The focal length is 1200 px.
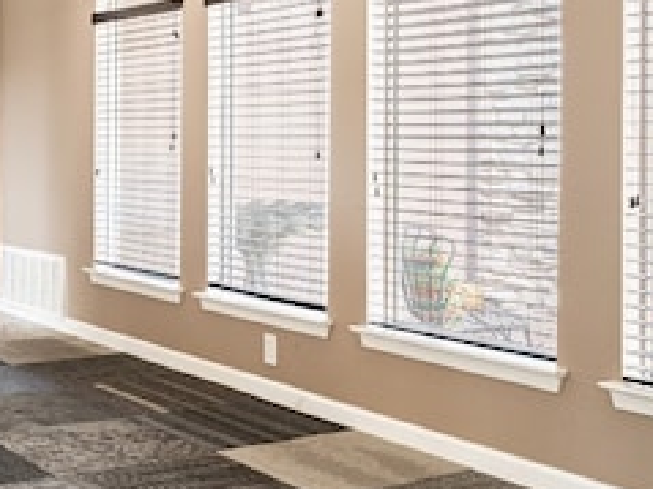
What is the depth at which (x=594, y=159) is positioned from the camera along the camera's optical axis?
12.3ft

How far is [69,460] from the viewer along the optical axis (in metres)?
4.17

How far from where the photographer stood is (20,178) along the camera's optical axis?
23.6ft

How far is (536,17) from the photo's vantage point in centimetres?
394

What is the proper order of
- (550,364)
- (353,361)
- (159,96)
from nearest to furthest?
(550,364) → (353,361) → (159,96)

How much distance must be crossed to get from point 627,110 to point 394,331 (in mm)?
1277

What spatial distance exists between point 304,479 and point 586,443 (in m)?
0.89

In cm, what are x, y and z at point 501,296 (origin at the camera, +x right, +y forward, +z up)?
(57, 414, -17)

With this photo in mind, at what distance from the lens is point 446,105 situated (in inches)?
169

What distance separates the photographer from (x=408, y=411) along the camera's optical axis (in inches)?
176

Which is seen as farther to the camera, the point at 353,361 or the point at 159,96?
the point at 159,96

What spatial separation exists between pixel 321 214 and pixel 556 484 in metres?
1.49

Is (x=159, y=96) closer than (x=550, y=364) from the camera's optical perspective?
No

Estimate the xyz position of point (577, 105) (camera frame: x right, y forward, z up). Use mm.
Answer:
(759, 3779, 431)

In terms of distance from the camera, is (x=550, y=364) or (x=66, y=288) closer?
(x=550, y=364)

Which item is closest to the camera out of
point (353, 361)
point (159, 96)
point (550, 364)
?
point (550, 364)

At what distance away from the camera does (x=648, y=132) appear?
366 cm

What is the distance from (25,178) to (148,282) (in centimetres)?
162

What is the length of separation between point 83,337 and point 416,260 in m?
2.64

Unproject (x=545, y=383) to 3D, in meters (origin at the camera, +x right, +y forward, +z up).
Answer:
(0.67, 3.91, -0.43)

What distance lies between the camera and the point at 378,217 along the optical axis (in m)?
4.59

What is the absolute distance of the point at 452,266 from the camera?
4.35 metres

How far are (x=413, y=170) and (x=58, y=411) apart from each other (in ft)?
5.77
